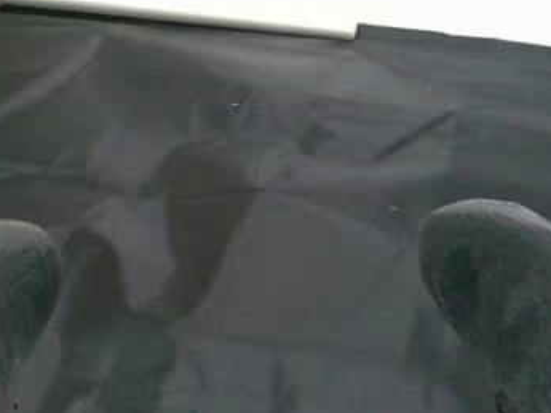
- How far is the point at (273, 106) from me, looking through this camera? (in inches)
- Approximately 18.0 in.
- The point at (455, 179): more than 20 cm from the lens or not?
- Yes
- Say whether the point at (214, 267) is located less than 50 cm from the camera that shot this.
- Yes
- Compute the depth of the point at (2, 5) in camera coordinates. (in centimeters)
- It's 60.6 cm away.
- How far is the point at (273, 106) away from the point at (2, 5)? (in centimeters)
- The distance is about 33.4 cm.
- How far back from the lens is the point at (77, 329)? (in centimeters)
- Close to 24.5 cm.
